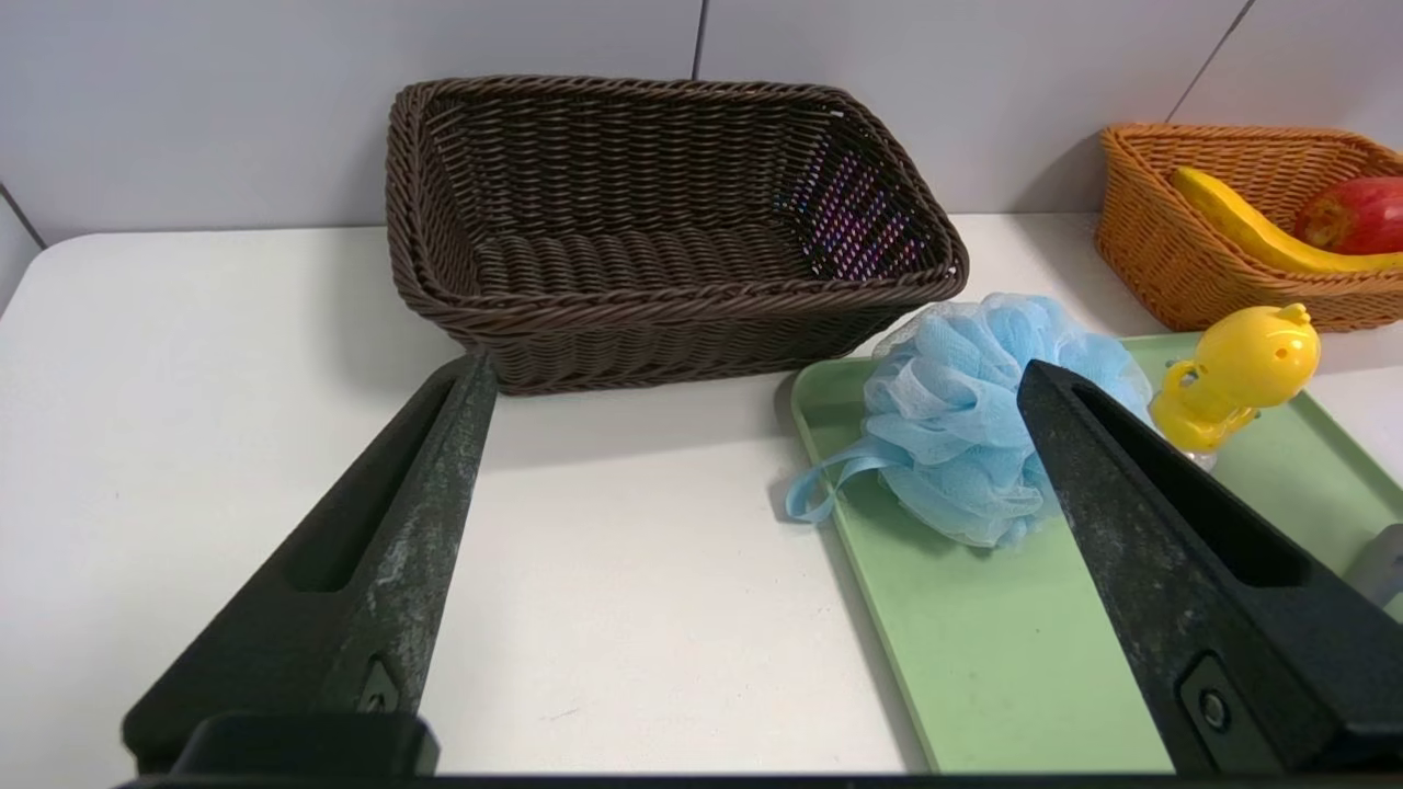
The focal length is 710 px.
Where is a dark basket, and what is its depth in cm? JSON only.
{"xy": [660, 231], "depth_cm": 50.0}
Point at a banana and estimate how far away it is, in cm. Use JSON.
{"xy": [1224, 204], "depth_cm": 55.9}
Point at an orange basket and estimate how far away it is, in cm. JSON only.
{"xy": [1190, 275], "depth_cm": 49.3}
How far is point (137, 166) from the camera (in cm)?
41.0
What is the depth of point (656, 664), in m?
0.317
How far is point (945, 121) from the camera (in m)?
0.519
